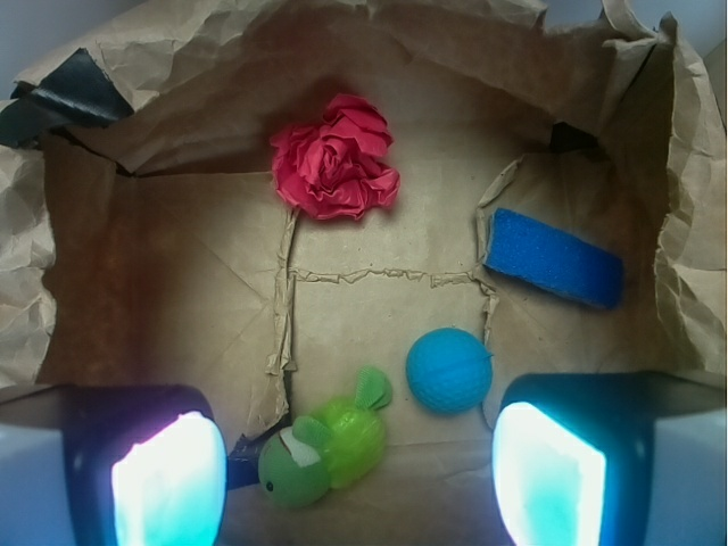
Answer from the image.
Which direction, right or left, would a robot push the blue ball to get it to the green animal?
left
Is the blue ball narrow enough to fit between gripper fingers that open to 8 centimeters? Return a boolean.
True
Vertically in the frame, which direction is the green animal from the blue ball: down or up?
down
